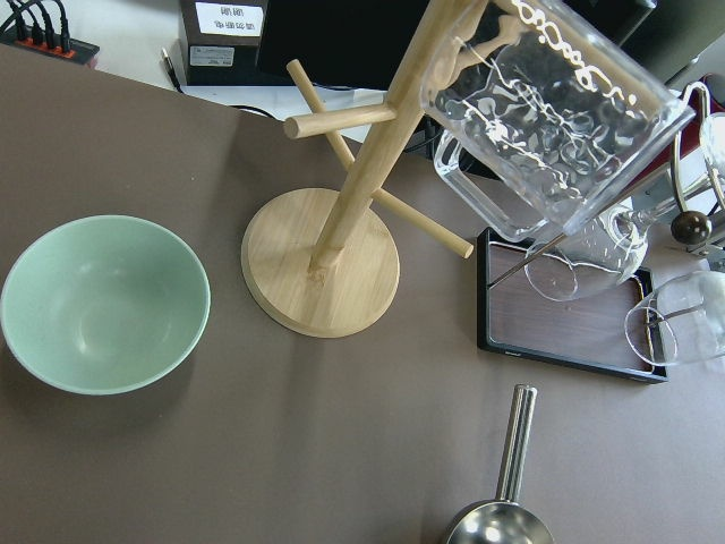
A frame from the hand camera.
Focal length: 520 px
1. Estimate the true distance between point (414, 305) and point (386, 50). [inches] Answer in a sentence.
Taking depth into account, point (414, 305) and point (386, 50) are 10.1 in apart.
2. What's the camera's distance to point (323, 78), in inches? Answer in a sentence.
In camera coordinates, point (323, 78) has a depth of 21.6 in.
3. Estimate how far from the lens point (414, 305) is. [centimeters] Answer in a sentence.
Measured from the camera, point (414, 305) is 50.6 cm away.
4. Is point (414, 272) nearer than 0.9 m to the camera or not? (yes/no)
yes
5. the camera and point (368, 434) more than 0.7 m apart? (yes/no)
no
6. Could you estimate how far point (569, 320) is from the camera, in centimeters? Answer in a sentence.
The estimated depth of point (569, 320) from the camera is 54.8 cm.
